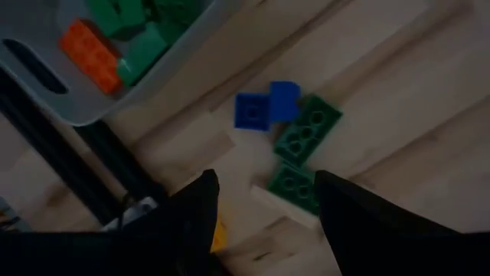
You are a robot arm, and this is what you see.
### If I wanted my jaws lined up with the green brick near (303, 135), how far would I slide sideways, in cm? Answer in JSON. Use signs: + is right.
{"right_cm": 4.0}

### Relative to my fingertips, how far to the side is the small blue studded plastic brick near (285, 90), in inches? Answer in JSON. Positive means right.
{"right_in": 0.8}

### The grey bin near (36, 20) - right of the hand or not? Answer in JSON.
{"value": false}

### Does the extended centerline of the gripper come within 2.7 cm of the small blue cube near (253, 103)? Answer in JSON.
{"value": true}

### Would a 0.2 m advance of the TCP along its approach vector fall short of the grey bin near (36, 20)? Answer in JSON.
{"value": false}

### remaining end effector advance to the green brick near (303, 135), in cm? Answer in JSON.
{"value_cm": 11.2}

